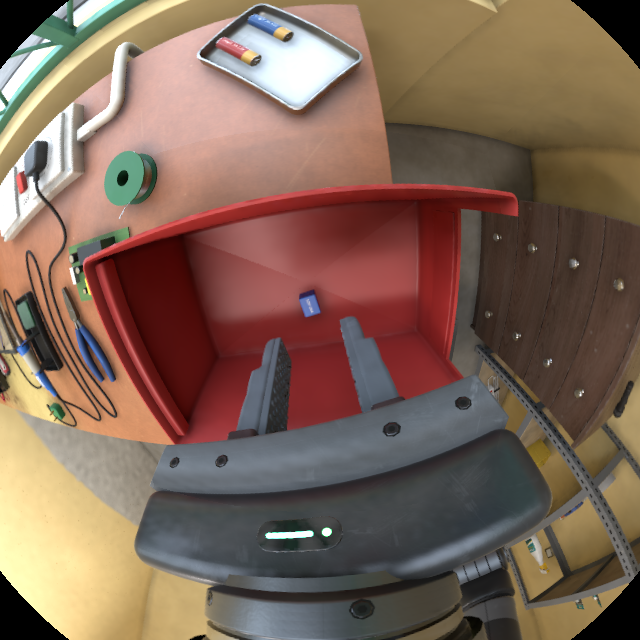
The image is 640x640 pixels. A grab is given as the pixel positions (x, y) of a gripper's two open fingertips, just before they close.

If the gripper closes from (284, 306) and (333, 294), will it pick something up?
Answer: Yes

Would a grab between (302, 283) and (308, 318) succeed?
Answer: Yes

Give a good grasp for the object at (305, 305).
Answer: [[290, 307], [328, 295]]

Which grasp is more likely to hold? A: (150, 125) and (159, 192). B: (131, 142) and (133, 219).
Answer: B

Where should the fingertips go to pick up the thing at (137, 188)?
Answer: [[126, 215], [142, 143]]

